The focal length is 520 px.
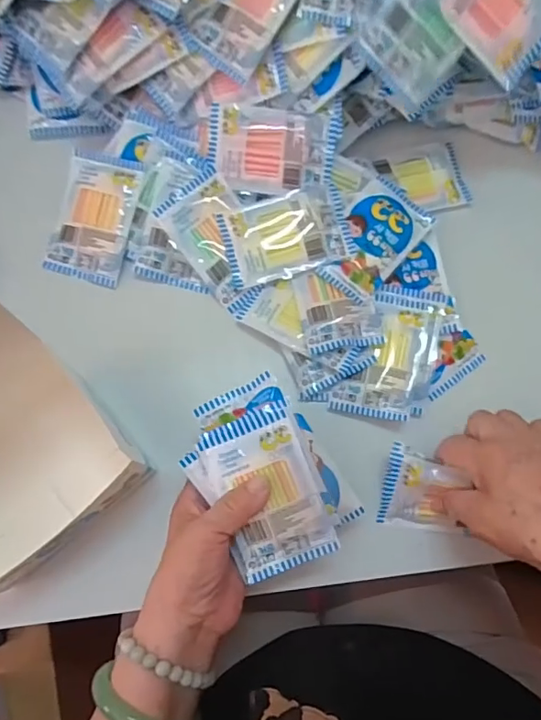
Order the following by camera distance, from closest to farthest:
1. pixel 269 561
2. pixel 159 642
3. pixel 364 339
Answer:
pixel 159 642
pixel 269 561
pixel 364 339

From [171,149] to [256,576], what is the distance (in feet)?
1.146

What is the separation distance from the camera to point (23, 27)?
1.515 feet

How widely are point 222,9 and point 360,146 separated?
0.151m

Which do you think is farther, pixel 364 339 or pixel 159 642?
pixel 364 339

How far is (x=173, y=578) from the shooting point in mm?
318

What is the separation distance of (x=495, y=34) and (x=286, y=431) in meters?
0.323

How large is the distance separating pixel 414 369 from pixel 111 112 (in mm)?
332

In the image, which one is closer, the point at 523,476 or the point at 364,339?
the point at 523,476

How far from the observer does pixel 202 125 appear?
465mm

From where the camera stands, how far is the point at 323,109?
18.13 inches

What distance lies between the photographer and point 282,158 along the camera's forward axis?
0.458 meters

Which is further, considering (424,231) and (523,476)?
(424,231)

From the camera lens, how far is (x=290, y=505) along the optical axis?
0.343 metres

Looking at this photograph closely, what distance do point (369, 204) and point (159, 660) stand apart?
38.3 centimetres

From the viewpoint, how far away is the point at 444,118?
49.9cm

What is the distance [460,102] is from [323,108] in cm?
13.3

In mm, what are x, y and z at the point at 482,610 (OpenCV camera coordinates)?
(199, 236, 452)

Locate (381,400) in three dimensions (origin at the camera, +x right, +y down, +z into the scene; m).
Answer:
(0.091, 0.036, 0.420)

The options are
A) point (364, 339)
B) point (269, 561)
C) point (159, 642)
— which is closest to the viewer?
point (159, 642)

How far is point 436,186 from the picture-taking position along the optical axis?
1.598 ft

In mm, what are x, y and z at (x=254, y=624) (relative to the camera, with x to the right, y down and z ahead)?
(-14, 239, 438)

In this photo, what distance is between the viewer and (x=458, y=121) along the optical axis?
50.0 cm
